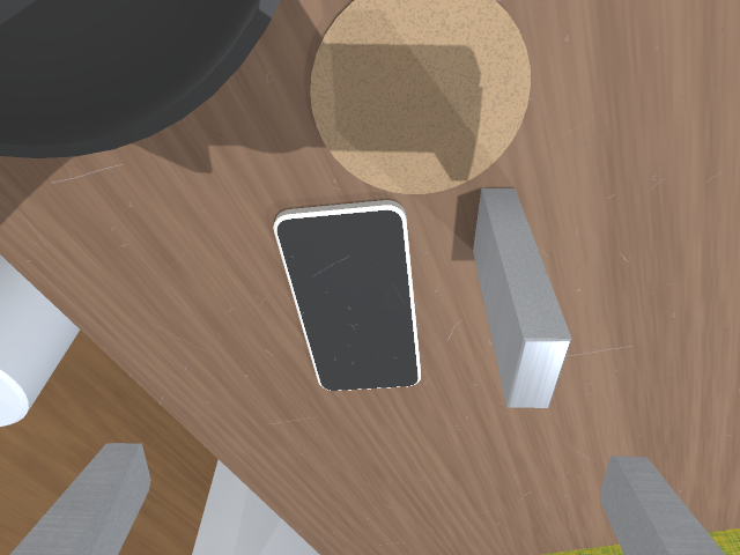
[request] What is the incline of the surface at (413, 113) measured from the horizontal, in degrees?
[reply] 0
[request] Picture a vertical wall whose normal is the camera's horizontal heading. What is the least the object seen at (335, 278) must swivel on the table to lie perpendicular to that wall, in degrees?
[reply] 9
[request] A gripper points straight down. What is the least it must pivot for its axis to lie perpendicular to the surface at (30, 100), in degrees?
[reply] 65
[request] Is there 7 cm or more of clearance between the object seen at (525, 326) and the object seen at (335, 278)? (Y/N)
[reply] N
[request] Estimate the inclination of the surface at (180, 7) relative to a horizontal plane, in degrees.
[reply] 47
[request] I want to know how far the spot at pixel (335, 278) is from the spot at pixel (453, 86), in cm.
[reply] 12
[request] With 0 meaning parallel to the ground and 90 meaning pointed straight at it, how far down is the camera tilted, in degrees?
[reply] 50
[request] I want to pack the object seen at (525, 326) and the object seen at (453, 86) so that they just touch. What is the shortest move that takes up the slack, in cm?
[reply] 1
